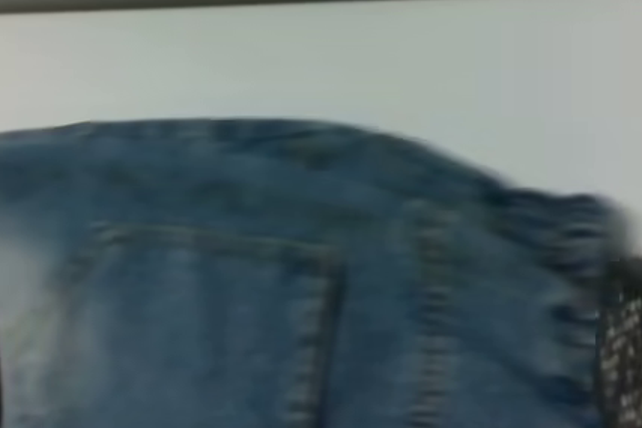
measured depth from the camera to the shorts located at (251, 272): 36.9 cm
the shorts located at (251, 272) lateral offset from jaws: 0.9 cm to the left
